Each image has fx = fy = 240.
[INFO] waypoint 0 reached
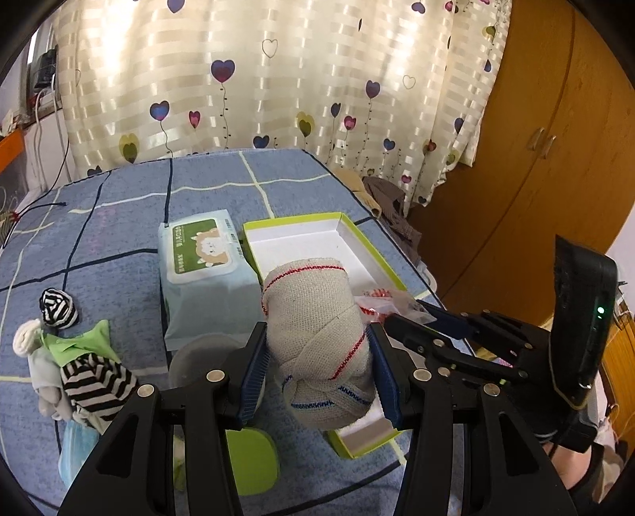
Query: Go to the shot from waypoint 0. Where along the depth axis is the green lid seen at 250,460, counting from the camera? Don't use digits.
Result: Eleven centimetres
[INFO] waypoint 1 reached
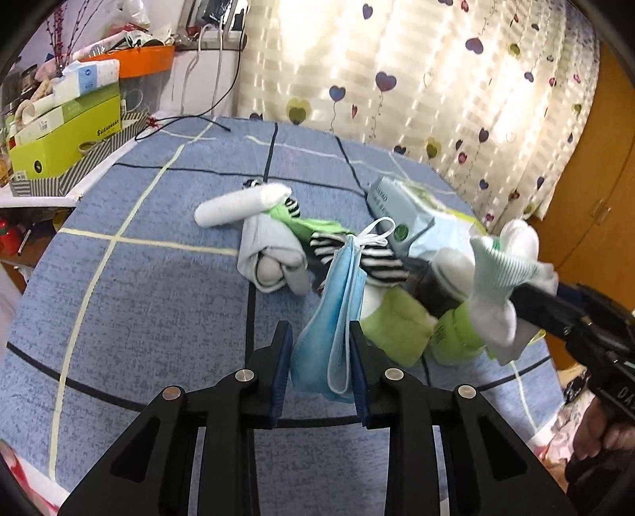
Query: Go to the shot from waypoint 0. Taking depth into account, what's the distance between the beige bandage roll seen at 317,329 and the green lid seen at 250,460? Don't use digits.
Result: Ten centimetres
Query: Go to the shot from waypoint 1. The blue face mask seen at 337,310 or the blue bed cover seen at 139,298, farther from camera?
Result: The blue bed cover
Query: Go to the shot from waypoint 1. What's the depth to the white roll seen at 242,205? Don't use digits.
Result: Twenty-one centimetres
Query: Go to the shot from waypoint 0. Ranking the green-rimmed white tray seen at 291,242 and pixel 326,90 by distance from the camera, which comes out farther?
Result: Pixel 326,90
